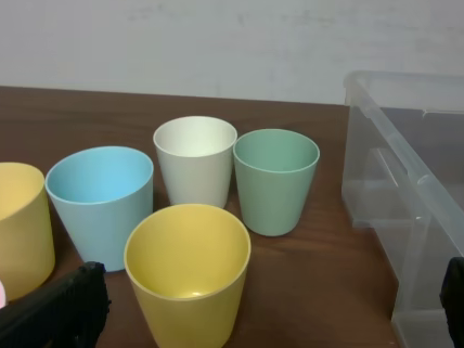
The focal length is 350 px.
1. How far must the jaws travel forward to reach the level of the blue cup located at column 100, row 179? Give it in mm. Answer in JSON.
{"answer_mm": 190}
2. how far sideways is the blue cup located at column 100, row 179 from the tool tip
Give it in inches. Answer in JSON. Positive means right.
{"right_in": -6}
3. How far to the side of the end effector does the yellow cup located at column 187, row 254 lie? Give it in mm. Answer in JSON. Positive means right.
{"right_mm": -59}
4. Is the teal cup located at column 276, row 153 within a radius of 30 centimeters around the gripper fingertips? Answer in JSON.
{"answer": true}
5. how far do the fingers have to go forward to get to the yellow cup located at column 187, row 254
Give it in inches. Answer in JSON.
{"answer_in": 5}
